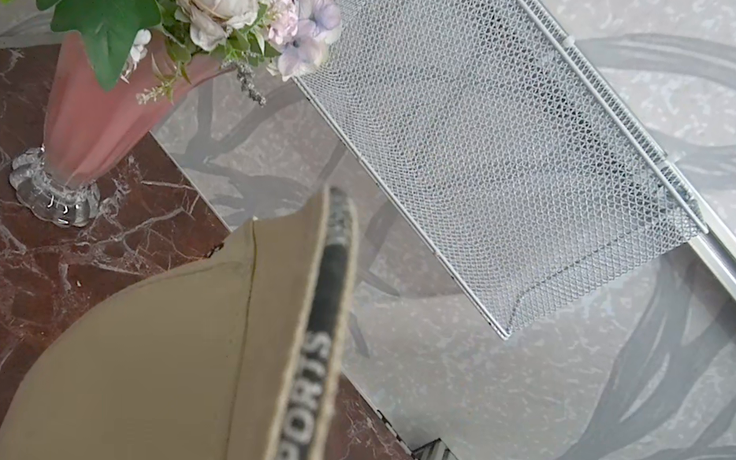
Tell me the distance from the camera to pixel column 549, row 325.
A: 68.6 cm
B: 42.8 cm
A
Next, the distance between pixel column 435, row 142 and pixel column 480, row 122.
A: 4.9 cm
B: 10.6 cm
A
Relative to the camera, is pixel column 95, row 258 farther off than pixel column 576, row 239?
A: No
B: Yes
A
When you look at this photo, can you tell me which of the two, pixel column 93, row 165 or pixel column 435, row 142, is positioned farther away from the camera that took it?
A: pixel column 93, row 165
B: pixel column 435, row 142
B
